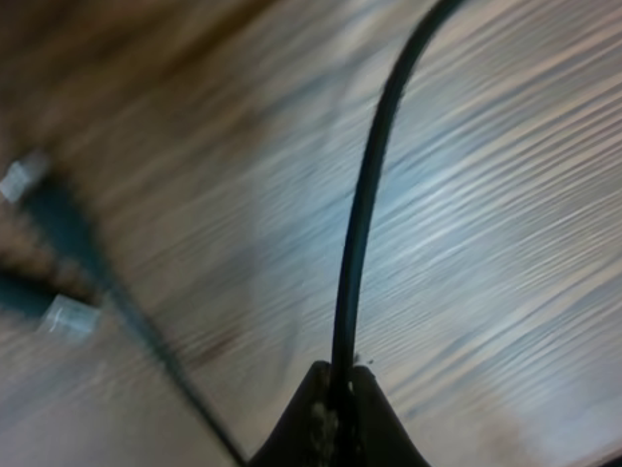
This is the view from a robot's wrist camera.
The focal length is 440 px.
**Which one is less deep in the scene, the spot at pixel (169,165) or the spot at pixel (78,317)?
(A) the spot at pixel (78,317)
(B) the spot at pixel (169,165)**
(B)

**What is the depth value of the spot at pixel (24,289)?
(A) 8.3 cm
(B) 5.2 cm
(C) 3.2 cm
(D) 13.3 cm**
(D)

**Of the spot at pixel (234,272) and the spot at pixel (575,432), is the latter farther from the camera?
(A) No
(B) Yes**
(B)

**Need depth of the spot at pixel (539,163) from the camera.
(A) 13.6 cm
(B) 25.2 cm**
(A)

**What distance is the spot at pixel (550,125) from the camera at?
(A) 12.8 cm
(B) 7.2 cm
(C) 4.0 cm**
(A)

